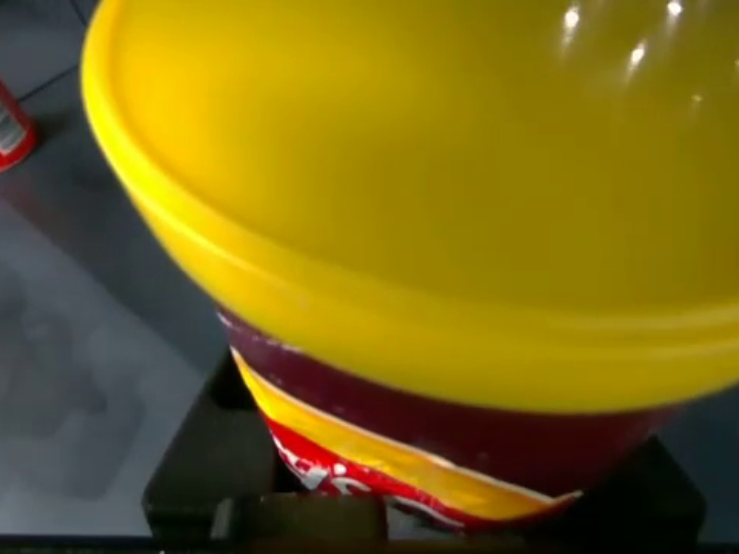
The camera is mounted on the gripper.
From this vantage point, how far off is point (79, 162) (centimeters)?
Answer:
33.4
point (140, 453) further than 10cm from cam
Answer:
Yes.
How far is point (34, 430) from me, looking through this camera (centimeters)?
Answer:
23.1
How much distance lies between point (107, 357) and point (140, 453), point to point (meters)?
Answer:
0.056
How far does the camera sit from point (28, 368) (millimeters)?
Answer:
249
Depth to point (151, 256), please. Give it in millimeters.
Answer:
284
